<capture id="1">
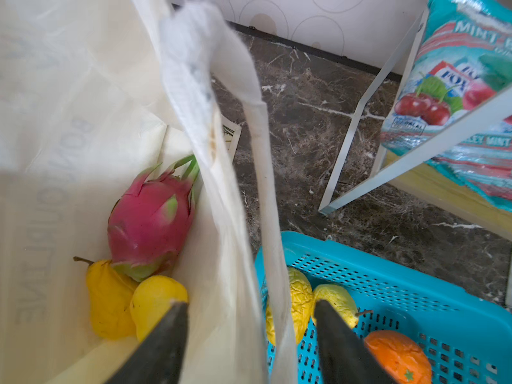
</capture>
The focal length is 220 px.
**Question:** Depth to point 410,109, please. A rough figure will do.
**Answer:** It's about 16 cm away.

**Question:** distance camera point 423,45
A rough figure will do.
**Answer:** It's roughly 18 cm from the lens.

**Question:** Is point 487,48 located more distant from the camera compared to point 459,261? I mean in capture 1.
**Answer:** no

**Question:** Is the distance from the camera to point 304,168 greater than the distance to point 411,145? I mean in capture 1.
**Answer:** yes

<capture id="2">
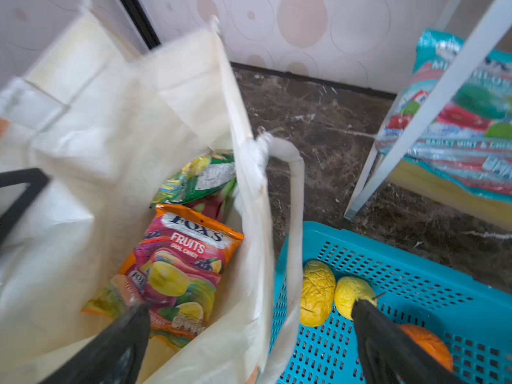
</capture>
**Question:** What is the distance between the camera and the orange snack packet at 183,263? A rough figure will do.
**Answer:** Estimated at 26 cm.

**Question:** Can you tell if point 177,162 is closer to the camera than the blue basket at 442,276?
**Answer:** no

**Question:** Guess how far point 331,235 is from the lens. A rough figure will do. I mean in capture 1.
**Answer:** It's about 33 cm away.

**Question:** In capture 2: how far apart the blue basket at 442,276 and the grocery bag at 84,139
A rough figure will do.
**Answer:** I get 42 cm.

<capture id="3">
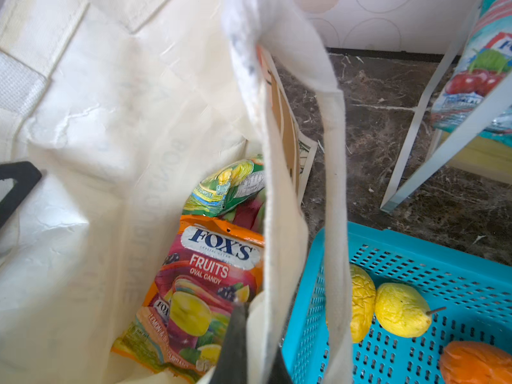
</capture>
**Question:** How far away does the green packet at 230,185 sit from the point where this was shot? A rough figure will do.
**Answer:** I'd say 26 cm.

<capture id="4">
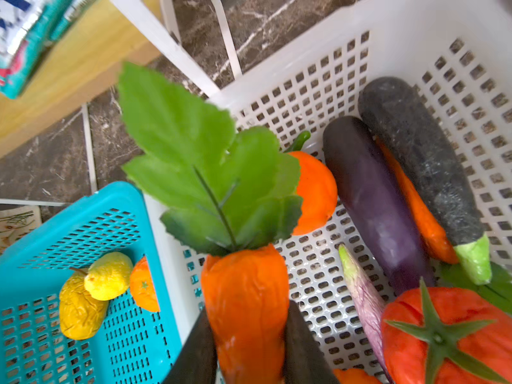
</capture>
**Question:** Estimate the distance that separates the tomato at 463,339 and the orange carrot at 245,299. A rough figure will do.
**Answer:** About 14 cm.

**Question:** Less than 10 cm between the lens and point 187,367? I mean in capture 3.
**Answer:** no

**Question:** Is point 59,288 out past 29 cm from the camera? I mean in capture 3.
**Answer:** no

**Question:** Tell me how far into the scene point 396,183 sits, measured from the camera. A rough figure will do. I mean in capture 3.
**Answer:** Depth: 33 cm.

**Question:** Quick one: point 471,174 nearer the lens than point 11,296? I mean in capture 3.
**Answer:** no

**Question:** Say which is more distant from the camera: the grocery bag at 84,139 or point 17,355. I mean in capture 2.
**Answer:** The grocery bag at 84,139 lies farther out.

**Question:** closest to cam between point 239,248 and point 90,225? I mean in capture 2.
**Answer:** Closer: point 90,225

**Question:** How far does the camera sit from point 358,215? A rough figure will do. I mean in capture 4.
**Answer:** Approximately 19 cm.

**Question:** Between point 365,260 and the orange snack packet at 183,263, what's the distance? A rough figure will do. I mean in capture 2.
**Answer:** approx 23 cm

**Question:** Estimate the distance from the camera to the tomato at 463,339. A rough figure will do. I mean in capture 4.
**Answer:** 12 cm or so.

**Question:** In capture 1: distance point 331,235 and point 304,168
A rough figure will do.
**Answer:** approx 11 cm

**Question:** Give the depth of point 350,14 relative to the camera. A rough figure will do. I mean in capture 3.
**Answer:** It's roughly 40 cm from the lens.

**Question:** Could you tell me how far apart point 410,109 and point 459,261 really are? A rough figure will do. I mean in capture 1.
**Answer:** 29 cm

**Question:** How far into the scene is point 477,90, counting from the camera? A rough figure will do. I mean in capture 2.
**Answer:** Depth: 21 cm.

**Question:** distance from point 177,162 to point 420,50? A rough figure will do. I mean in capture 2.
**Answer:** Roughly 34 cm in a straight line.

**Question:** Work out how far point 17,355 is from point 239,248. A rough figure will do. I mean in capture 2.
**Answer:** Around 22 cm, point to point.

